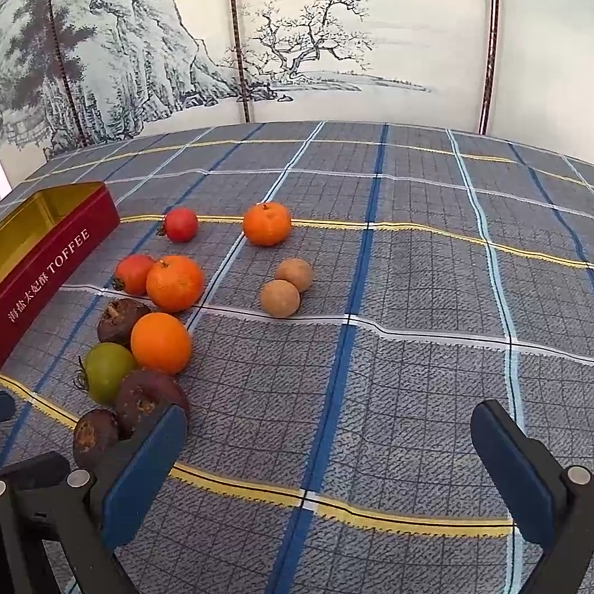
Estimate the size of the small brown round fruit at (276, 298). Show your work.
True span ~ 2.6 cm
Opposite edges: (259, 298), (300, 298)
Span in the image = 300 - 259 = 41 px
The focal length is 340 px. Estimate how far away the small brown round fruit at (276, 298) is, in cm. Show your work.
Depth = focal length * true span / span in the image = 340 * 2.6 / 41 = 21.6 cm
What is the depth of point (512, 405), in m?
0.17
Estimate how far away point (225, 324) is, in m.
0.22
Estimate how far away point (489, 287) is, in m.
0.23
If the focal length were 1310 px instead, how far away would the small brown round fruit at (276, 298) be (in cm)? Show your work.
Depth = focal length * true span / span in the image = 1310 * 2.6 / 41 = 83.1 cm
